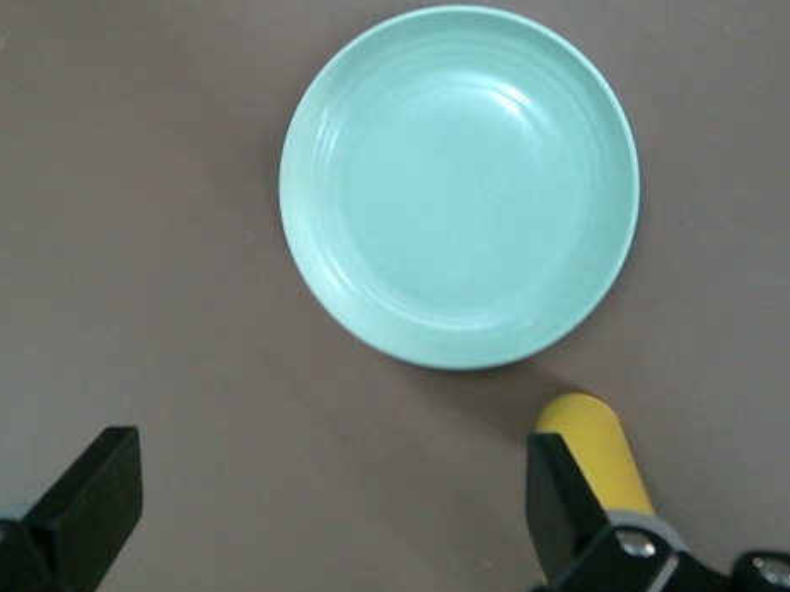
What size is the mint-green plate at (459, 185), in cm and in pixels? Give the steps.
Physical size ~ 19.8 cm
Edge pixels: (458, 5), (458, 367)
Apparent size = 367 - 5 = 362 px
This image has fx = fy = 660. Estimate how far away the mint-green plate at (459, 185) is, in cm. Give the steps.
Distance from the camera = focal length * physical size / apparent size = 660 * 19.8 / 362 = 36.1 cm
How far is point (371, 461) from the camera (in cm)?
41.0
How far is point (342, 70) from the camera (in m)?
0.374
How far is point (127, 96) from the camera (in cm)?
43.5
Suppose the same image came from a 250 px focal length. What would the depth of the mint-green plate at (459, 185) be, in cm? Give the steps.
Distance from the camera = focal length * physical size / apparent size = 250 * 19.8 / 362 = 13.7 cm
